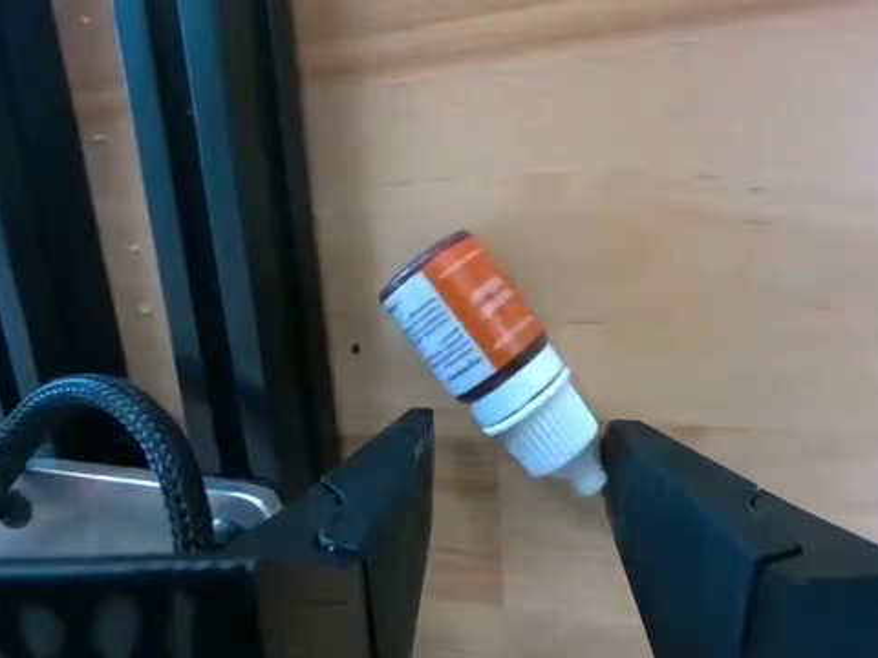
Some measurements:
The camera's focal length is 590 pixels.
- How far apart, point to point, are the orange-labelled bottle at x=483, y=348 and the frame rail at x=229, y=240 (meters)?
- 0.050 m
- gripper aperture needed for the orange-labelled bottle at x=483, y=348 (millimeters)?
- 16 mm
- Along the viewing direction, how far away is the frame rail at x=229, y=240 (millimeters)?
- 105 mm
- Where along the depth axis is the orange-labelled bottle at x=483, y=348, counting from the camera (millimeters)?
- 93 mm
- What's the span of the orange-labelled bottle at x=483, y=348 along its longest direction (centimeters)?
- 5.2 cm
